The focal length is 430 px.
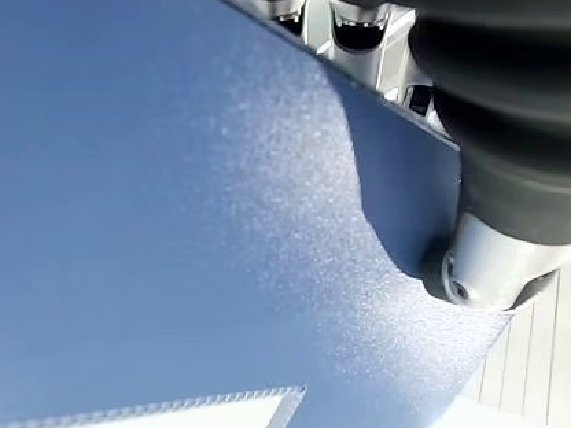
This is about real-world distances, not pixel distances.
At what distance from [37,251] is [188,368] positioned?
40 millimetres

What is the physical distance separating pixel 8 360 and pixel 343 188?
0.219 ft

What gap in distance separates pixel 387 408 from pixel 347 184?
0.09 meters

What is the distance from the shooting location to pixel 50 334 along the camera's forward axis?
7.5cm

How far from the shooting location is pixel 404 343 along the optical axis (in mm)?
126

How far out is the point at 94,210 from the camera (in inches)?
2.71

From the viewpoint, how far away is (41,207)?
0.215 ft

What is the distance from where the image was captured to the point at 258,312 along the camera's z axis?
94mm

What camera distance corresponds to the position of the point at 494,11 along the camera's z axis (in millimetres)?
53

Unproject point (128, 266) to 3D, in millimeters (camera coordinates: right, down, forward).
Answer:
(-27, 9, 75)

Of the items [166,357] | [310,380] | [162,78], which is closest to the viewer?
[162,78]

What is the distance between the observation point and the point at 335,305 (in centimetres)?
10.5

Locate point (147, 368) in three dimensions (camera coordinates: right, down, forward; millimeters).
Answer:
(-27, 31, 87)

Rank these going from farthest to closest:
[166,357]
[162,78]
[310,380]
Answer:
[310,380] → [166,357] → [162,78]

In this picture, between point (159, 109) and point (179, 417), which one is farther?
point (179, 417)

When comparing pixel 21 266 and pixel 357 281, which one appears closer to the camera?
pixel 21 266

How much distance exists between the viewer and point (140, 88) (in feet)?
0.21

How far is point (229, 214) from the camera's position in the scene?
3.16 inches

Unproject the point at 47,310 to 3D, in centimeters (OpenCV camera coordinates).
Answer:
(-3.8, 1.6, 7.3)

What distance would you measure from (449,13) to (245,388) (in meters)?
0.09

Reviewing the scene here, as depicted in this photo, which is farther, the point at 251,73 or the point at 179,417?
the point at 179,417

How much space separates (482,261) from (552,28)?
5.3cm

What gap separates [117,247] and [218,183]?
0.064 feet
